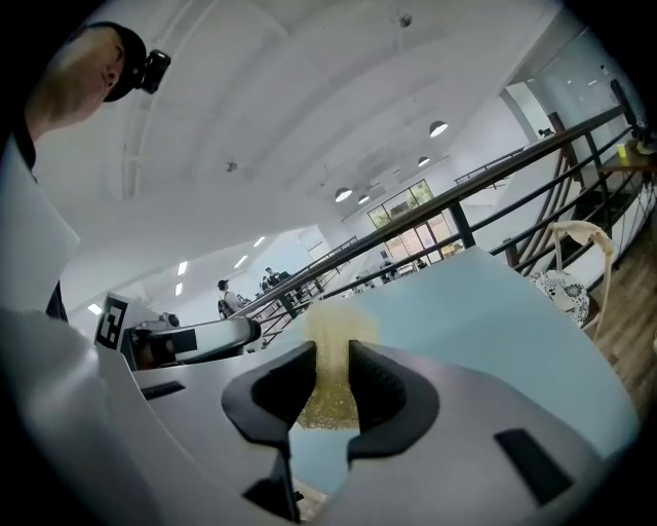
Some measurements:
I need to know which is nearer the camera, the yellow sponge or the point at (436, 171). Reply in plain English.
=> I'd say the yellow sponge.
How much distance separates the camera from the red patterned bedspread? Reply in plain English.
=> I'd need a view that shows the red patterned bedspread, and this one doesn't.
